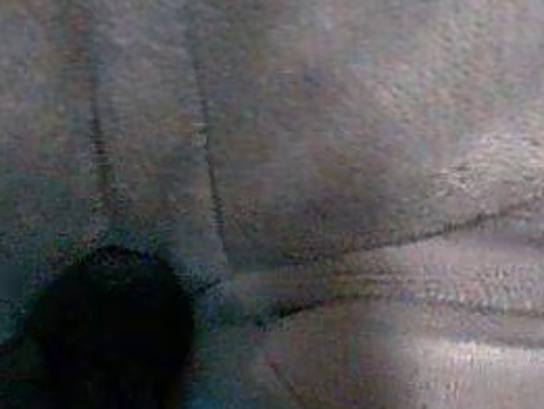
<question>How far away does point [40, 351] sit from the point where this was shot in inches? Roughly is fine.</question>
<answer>3 in</answer>
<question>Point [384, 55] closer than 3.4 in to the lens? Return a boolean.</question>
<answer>True</answer>
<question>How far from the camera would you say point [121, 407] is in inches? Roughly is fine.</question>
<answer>3 in</answer>
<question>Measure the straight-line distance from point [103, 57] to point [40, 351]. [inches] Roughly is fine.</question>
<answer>1 in</answer>
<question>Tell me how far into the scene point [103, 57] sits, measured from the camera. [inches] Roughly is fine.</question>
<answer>3 in</answer>
